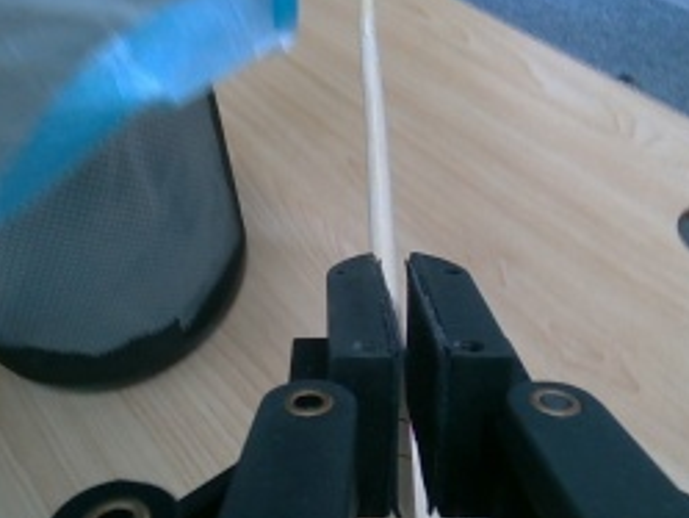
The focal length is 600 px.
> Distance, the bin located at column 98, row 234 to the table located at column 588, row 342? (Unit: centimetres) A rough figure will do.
I'd say 28 centimetres.
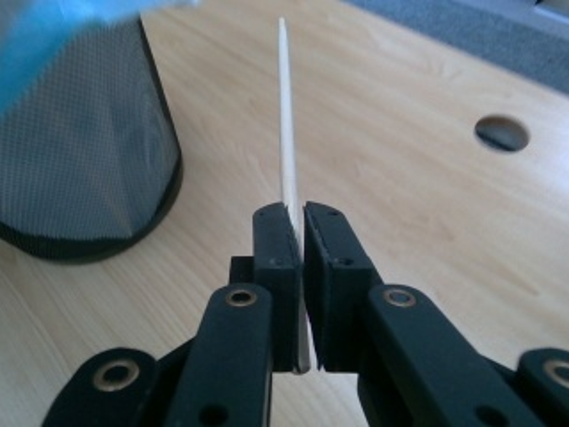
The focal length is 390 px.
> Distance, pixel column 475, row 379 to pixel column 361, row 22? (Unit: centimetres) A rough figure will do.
I'd say 52 centimetres.
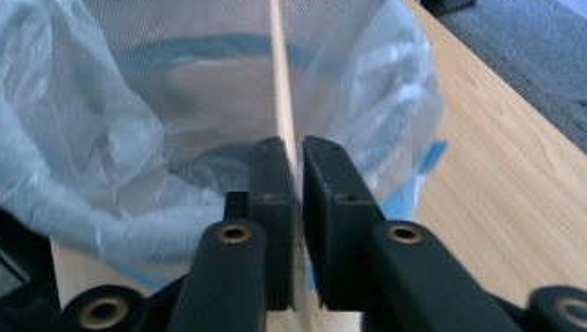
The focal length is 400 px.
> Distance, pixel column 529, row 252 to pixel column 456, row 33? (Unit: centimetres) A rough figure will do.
I'd say 125 centimetres.
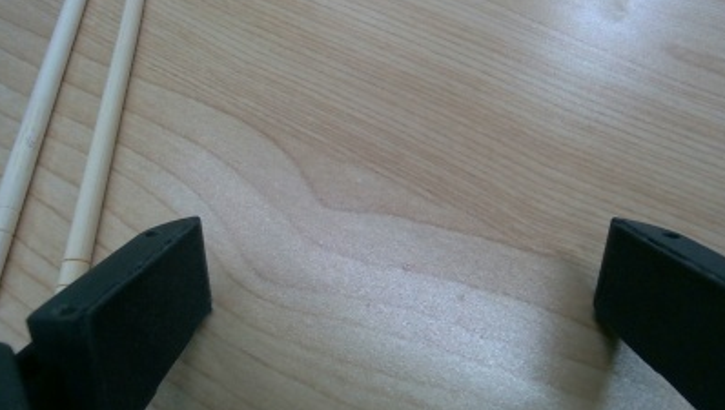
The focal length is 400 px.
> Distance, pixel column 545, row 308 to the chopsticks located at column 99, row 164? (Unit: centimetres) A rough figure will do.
I'd say 13 centimetres.
